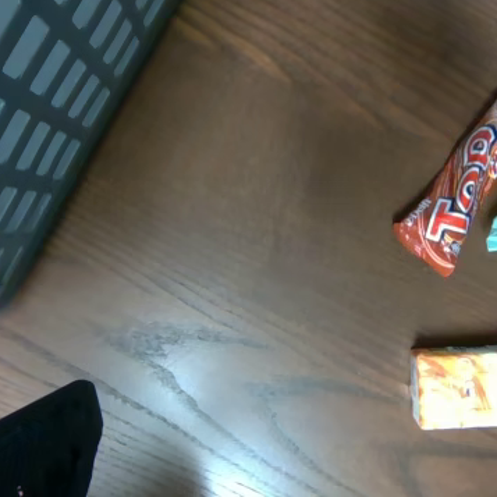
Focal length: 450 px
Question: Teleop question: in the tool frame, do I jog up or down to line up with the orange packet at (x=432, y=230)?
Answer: Down

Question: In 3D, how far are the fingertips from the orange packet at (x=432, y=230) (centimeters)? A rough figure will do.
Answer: 24 centimeters

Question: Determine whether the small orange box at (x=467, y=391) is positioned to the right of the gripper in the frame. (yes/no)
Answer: Yes

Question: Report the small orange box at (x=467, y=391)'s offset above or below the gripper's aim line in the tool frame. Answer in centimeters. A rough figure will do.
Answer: Down 15 centimeters

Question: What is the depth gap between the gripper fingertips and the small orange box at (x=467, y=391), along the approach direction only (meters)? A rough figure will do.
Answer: 0.16 meters

